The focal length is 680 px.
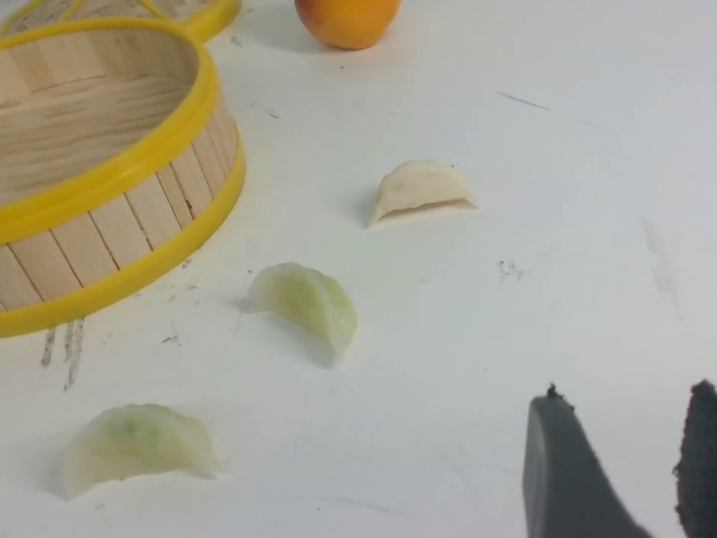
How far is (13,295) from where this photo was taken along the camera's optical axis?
323 mm

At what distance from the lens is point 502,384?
0.873ft

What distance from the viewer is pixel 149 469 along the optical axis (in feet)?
0.861

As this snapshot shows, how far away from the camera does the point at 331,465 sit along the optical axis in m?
0.253

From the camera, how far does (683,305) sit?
28.0cm

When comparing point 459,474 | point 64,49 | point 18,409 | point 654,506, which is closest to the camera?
point 654,506

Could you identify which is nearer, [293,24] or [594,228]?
[594,228]

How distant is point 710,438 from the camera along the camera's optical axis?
98mm

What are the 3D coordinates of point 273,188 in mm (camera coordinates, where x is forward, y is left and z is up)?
(397, 50, 47)

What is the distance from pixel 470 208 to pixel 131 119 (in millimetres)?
220

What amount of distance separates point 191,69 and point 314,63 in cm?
12.0

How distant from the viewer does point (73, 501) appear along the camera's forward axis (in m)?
0.262

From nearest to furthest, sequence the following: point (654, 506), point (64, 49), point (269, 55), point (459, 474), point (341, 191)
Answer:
point (654, 506), point (459, 474), point (341, 191), point (64, 49), point (269, 55)

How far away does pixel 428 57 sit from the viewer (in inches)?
19.11

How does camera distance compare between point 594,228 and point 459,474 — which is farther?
point 594,228

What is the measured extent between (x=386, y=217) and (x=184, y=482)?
16.8 centimetres

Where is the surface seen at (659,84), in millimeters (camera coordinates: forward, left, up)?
(408, -179, 110)

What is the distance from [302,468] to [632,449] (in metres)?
0.119

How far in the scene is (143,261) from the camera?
1.126 feet

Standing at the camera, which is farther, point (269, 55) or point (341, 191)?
point (269, 55)

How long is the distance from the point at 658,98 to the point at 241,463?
0.311 metres

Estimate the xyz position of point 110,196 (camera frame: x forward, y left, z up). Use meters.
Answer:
(0.317, 0.115, 0.034)

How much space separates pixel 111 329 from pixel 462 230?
0.589 feet
